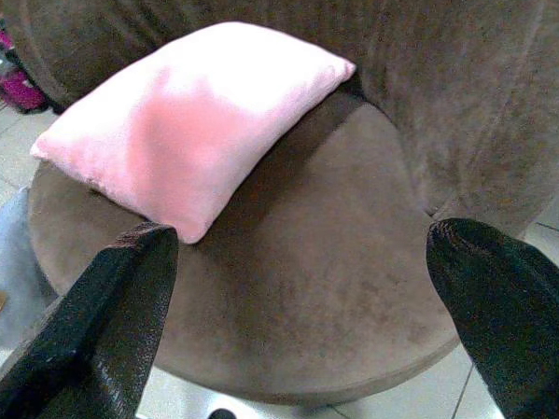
### What distance separates the pillow near column 189, row 122 from the camera (cm)? A rough figure will do. Write numbers in words.
Forty-five centimetres.

### depth of pixel column 81, row 203
(Unit: cm) A rough figure will do. Write numbers in words.
Fifty-four centimetres.

### camera to pixel column 427, row 360 distance pls
(Unit: cm) A rough figure will do. Write numbers in words.
Forty-three centimetres.

### Out of pixel column 218, row 135 and pixel column 557, row 34, which is closer in?
Pixel column 557, row 34.

